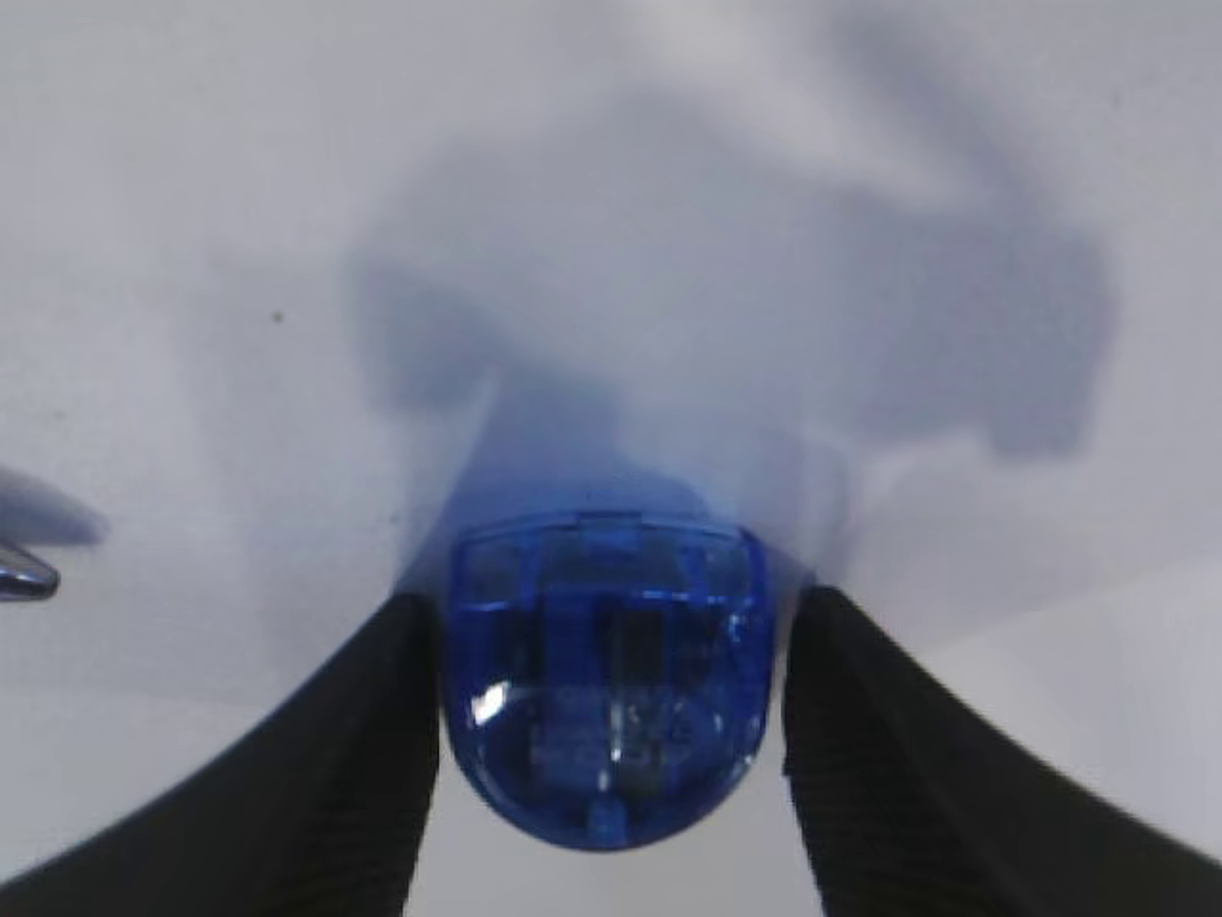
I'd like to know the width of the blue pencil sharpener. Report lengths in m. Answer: 0.04 m.
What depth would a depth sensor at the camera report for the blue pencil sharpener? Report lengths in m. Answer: 0.10 m.
